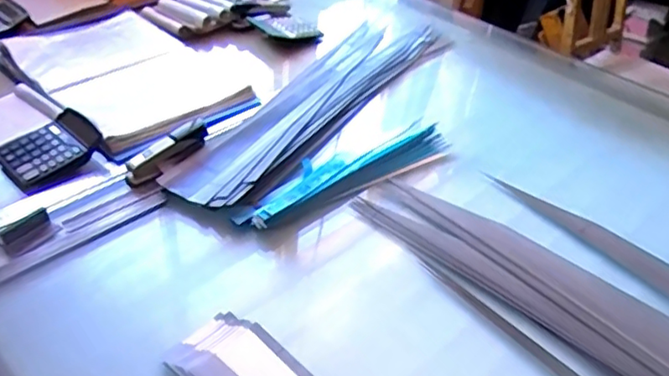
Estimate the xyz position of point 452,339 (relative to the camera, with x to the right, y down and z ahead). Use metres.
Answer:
(0.148, 0.191, 0.763)

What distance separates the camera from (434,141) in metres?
1.111

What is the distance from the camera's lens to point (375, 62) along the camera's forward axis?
4.509 feet

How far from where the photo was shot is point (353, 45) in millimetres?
1466

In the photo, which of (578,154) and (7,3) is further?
(7,3)

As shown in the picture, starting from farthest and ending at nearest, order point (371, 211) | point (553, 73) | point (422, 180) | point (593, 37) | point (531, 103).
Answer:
point (593, 37) → point (553, 73) → point (531, 103) → point (422, 180) → point (371, 211)

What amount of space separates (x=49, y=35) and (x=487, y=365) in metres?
1.206

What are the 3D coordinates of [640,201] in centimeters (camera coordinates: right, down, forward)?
(52.8, 2.4, 104.6)

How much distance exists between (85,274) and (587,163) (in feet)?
2.870

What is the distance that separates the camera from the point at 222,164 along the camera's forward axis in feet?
3.168

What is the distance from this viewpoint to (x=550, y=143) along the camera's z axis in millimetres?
1148

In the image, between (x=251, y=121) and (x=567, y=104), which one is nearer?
(x=251, y=121)

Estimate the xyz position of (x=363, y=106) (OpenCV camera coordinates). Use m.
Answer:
(0.058, -0.165, 1.220)

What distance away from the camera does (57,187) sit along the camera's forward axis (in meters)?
0.950

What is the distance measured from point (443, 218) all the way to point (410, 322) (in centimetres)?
19.9

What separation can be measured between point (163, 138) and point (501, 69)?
829 mm

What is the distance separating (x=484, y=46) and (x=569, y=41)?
3.121 ft

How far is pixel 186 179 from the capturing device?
0.938m

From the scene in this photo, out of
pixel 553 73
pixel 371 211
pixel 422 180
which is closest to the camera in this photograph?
pixel 371 211

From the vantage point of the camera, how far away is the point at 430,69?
4.431 feet

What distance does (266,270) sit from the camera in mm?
864

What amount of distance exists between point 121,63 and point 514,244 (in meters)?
0.873
